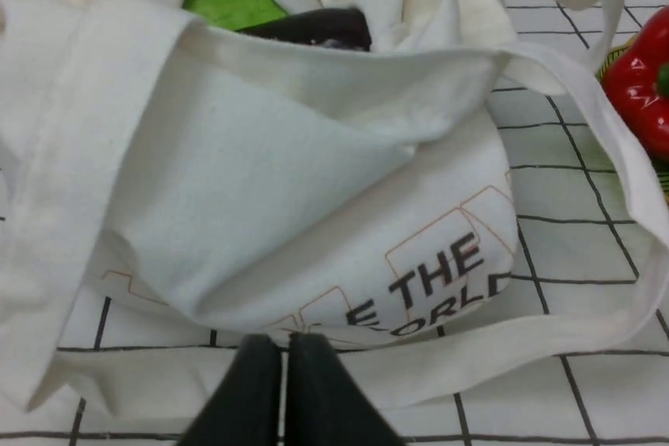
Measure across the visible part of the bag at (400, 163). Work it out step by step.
Physical span: about 20.6 cm
Endpoints: (3, 172), (647, 159)
Span in the image = sqrt((647 - 3)^2 + (172 - 159)^2) = 644 px
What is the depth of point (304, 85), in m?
0.20
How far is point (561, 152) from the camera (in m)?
0.38
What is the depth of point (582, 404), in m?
0.27
